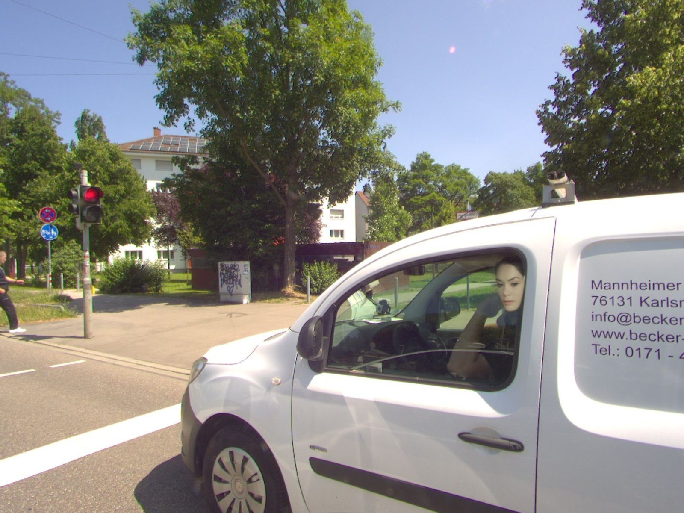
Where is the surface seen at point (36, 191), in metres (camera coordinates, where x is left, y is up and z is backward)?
(23.83, 4.89, -32.58)

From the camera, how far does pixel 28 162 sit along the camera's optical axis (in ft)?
107

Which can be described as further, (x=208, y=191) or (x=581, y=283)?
(x=208, y=191)

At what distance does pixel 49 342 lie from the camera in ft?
27.3

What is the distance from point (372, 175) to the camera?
62.4 feet

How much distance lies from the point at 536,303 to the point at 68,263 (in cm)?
2938

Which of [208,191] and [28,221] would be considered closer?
[208,191]

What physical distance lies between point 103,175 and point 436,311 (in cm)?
3076

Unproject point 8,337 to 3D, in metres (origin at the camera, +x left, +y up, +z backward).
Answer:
(7.23, -1.69, -9.00)

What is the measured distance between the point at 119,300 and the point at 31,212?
77.6 ft

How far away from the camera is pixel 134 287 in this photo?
19671 millimetres

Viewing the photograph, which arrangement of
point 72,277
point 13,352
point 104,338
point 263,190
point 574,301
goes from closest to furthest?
1. point 574,301
2. point 13,352
3. point 104,338
4. point 263,190
5. point 72,277

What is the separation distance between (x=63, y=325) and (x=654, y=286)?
1176 centimetres

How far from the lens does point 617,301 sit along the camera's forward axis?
4.79ft

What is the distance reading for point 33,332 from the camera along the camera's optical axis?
9.38 m

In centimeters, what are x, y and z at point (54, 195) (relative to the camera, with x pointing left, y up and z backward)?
(2175, 442, -3163)

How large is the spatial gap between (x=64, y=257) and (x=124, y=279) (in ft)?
30.2

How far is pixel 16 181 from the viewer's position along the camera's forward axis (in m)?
32.4

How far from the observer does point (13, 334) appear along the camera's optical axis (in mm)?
9207

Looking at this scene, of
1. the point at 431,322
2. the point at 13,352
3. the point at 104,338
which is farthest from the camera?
the point at 104,338

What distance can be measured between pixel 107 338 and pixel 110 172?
2700cm

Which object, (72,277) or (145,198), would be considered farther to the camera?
(145,198)

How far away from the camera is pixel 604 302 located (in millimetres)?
1465
